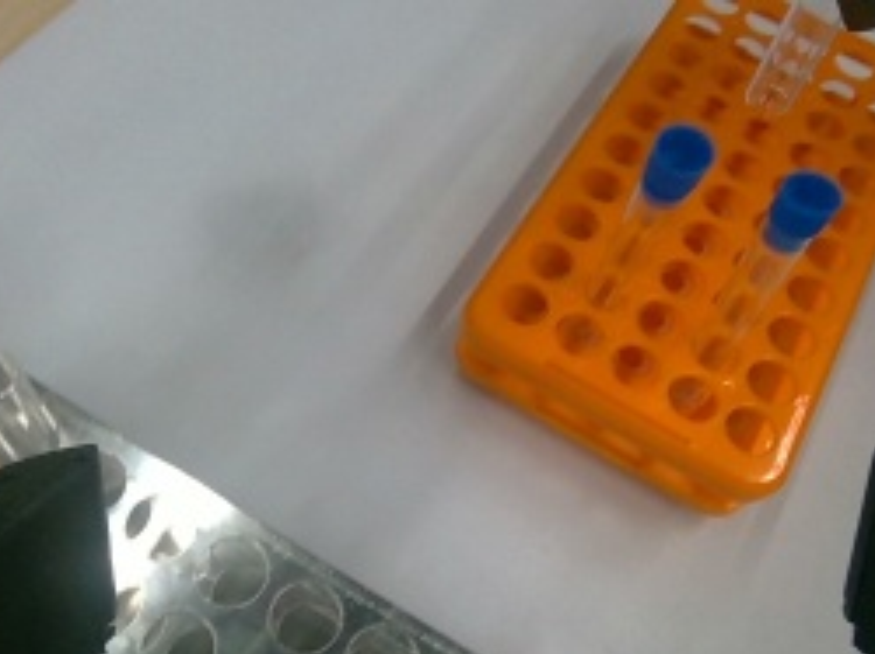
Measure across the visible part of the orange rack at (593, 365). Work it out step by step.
Real size ≈ 12.1 cm
Opposite edges: (566, 165), (851, 308)
Apparent size = √((851 − 566)² + (308 − 165)²) = 319 px
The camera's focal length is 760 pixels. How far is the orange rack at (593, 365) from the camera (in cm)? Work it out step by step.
Distance = focal length × real size / apparent size = 760 × 12.1 / 319 = 28.8 cm
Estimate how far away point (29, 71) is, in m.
0.358
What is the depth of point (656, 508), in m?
0.299
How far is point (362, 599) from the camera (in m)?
0.203
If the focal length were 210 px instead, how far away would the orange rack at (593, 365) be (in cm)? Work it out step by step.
Distance = focal length × real size / apparent size = 210 × 12.1 / 319 = 8.0 cm
